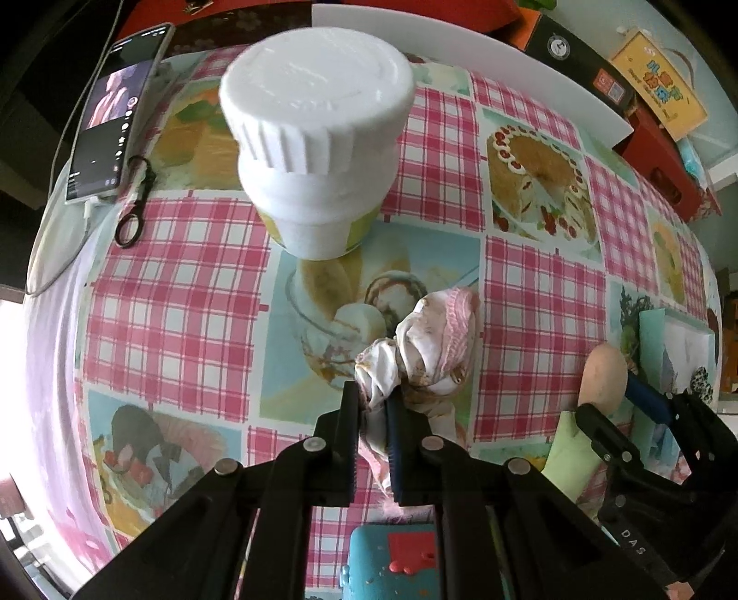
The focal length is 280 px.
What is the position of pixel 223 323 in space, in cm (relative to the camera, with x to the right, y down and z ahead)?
(-7.5, 0.3, 13.4)

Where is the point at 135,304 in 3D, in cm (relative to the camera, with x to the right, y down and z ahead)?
(-13.6, -0.7, 12.5)

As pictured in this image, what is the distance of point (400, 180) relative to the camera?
0.155m

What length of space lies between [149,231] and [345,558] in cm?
23.7

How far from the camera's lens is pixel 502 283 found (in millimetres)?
156

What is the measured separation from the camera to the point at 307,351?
0.139 meters

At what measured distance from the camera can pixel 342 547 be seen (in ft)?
0.423

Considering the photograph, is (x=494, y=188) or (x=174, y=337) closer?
(x=174, y=337)

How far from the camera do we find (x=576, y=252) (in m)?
0.166

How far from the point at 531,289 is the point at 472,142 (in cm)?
11.0

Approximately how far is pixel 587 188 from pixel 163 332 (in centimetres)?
33.7

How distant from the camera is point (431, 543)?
10.4cm

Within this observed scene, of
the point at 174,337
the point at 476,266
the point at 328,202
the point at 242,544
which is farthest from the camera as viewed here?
the point at 476,266

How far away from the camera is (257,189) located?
77 millimetres

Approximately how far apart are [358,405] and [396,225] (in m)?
0.101

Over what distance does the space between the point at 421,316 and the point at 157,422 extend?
0.152 meters

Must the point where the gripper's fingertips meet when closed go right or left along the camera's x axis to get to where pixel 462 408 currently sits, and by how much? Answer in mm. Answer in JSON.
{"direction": "right", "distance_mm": 53}

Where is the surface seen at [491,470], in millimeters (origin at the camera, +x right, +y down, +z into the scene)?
(35, 43, 66)

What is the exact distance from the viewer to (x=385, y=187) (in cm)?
9.1

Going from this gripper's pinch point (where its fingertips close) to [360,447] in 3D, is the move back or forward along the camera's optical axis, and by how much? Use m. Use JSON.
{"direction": "back", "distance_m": 0.020}

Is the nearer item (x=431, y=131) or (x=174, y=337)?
(x=174, y=337)

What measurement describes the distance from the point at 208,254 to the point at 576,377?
0.246 m

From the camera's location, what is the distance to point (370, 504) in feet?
0.438

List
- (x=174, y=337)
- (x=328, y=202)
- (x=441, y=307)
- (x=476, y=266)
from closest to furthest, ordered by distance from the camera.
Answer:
(x=328, y=202), (x=441, y=307), (x=174, y=337), (x=476, y=266)

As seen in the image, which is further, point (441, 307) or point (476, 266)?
point (476, 266)

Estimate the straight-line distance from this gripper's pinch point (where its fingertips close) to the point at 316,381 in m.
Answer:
0.027

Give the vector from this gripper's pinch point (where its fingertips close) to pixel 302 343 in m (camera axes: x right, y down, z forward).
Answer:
(-0.032, -0.022, 0.009)
